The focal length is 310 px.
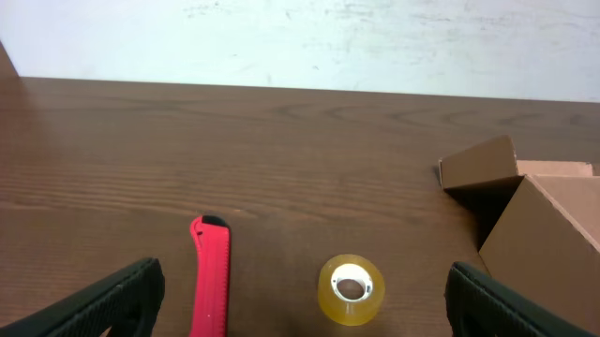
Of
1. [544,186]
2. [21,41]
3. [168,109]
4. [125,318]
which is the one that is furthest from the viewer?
[21,41]

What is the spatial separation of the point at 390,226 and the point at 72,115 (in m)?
0.507

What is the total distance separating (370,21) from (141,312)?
54.1cm

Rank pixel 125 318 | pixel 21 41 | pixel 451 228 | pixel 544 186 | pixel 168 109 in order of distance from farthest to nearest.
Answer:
pixel 21 41
pixel 168 109
pixel 451 228
pixel 544 186
pixel 125 318

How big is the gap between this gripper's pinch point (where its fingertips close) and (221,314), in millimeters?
167

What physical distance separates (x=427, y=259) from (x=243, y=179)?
0.734 ft

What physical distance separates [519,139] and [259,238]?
0.445 metres

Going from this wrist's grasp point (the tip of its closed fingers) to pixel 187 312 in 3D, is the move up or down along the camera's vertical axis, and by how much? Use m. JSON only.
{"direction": "down", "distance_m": 0.081}

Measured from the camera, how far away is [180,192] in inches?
13.85

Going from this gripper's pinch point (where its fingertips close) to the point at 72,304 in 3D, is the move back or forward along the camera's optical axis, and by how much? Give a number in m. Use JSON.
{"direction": "back", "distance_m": 0.031}

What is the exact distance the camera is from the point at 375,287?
24.7 centimetres

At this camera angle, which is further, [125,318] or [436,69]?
[436,69]

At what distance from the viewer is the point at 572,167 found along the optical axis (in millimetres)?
329

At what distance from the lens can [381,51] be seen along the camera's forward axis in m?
0.544

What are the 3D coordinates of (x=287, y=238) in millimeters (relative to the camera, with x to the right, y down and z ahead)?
(-15, 70, 306)

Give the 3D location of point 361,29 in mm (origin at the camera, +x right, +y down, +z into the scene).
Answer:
(101, -240, 521)

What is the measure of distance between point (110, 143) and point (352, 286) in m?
0.378

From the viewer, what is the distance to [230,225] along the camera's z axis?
0.317 metres

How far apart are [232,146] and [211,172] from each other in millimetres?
62

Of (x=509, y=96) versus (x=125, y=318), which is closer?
(x=125, y=318)

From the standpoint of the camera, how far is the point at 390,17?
509 mm

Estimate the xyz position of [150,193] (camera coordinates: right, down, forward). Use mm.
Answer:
(-175, 28, 348)

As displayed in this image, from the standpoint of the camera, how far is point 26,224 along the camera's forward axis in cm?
30.4

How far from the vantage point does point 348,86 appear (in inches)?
23.10

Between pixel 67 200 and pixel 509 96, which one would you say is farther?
pixel 509 96

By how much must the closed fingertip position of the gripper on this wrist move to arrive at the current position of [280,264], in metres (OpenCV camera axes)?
(-0.019, 0.055, 0.187)

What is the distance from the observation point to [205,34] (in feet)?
1.746
